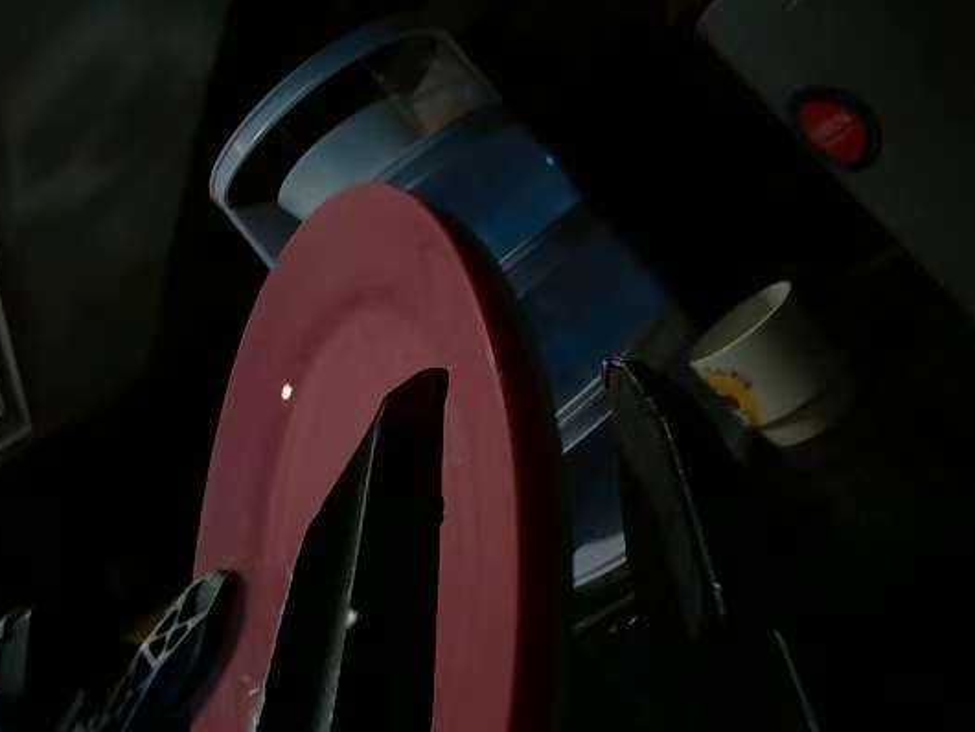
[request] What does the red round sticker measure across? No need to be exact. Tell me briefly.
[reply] Width-wise, the red round sticker comes in at 23 mm.
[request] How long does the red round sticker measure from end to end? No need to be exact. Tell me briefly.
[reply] Measured end to end, the red round sticker is approximately 37 mm.
